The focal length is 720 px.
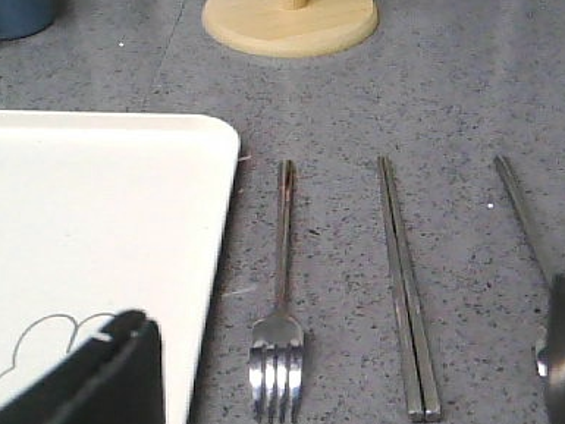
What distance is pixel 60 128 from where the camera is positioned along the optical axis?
0.48 meters

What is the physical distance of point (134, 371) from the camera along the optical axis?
10.6cm

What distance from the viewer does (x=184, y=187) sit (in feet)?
1.44

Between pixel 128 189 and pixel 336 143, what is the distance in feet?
0.44

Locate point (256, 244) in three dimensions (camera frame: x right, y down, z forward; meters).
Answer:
(-0.014, 0.018, 0.401)

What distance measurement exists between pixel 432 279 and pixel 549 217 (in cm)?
8.9

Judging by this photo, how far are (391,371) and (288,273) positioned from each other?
0.259ft

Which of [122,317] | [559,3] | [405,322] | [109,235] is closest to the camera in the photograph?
[122,317]

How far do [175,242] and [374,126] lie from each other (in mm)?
163

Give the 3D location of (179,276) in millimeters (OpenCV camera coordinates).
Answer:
(-53, 33, 383)

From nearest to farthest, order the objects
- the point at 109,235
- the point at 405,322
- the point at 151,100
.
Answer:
the point at 405,322, the point at 109,235, the point at 151,100

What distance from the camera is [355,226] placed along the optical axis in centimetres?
40.8

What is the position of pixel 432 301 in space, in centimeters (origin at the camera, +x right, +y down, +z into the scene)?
(7.6, 4.5, 36.4)

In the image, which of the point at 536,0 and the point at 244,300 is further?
the point at 536,0

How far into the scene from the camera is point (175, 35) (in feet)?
1.94

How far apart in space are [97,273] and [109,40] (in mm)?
265

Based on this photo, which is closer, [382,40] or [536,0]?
[382,40]

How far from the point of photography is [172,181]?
0.44 metres

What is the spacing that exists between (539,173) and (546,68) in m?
0.14

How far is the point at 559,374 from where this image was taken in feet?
0.36

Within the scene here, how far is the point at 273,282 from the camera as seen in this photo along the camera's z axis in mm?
379

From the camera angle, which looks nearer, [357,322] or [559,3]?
[357,322]

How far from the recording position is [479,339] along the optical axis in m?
0.34
